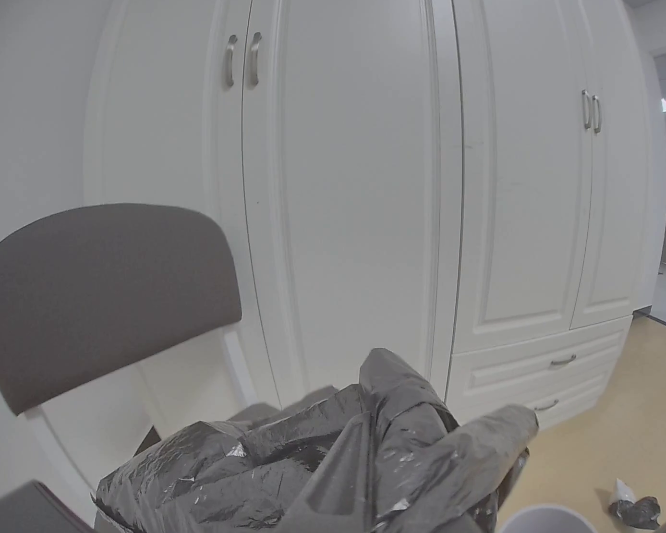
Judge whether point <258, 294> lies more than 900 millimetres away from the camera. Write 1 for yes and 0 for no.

0

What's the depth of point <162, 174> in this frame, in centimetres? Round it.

roughly 42 centimetres

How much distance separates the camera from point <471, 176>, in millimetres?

roughly 417 millimetres

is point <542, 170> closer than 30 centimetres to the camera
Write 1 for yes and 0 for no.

0

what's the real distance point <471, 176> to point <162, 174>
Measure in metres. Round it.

roughly 0.59 metres

